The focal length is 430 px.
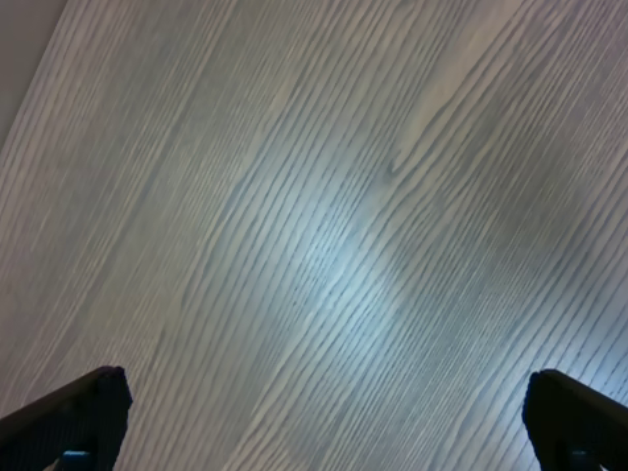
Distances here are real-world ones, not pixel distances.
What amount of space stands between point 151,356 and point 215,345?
0.07 m

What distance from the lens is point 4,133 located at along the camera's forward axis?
18.20 inches

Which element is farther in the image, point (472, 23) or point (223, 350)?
point (223, 350)

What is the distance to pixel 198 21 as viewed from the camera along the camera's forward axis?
419 millimetres

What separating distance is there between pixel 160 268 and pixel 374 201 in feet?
0.73

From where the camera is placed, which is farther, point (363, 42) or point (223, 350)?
point (223, 350)

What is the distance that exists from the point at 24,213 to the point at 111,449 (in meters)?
0.46

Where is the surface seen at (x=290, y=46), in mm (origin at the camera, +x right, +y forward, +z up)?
(-21, 401, 177)

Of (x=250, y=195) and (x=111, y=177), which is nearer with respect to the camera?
(x=250, y=195)

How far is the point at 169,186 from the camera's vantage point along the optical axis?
1.408 feet

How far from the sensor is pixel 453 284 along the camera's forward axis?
37.8 centimetres

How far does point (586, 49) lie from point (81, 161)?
19.21 inches

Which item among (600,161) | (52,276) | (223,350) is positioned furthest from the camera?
(52,276)

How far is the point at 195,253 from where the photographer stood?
0.42 meters

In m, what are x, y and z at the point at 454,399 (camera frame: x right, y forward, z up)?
(0.127, 0.381, -0.147)

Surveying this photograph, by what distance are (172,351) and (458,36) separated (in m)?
0.40

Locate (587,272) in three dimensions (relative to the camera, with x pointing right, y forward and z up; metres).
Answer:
(0.234, 0.356, -0.032)

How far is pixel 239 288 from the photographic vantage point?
0.42 metres

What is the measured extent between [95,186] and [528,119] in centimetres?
42.1

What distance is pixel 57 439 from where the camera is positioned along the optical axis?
0.07m

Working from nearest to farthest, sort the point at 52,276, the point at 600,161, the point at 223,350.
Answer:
the point at 600,161 < the point at 223,350 < the point at 52,276

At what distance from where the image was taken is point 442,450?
0.39 meters

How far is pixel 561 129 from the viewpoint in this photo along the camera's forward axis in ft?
1.17
